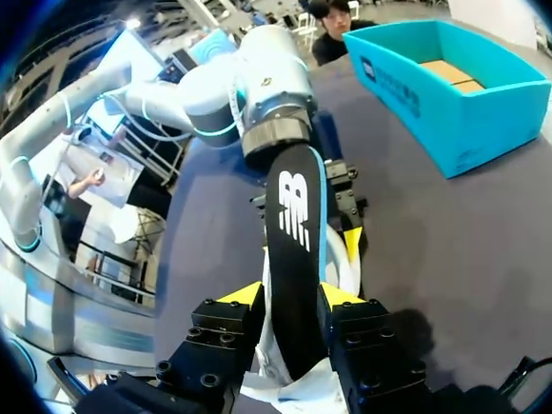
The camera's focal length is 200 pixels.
The insole @ [296, 253] vs pixel [339, 81]: is the first one nearer the camera?
1: No
2: Yes
2
Where along the depth axis is pixel [423, 163], counting from the camera?
1: 349 millimeters
2: 522 millimeters
3: 156 millimeters
4: 234 millimeters
4
distance camera pixel [345, 235]
1: 198 millimeters
2: 942 millimeters
3: 432 millimeters
1
is pixel [195, 200] behind pixel [290, 208] depth-wise
1: No
2: Yes
2
Tell me the distance from the camera to pixel [387, 69].
1: 148 millimeters
2: 226 millimeters
2
How far off is pixel [382, 201] from whoever took this picture?
1: 128 millimeters
2: 67 millimeters
3: 245 millimeters
4: 35 millimeters
3
Distance, pixel [339, 81] to the insole @ [296, 253]?
1: 880 millimeters
2: 2552 millimeters
3: 517 millimeters
4: 1499 millimeters
3
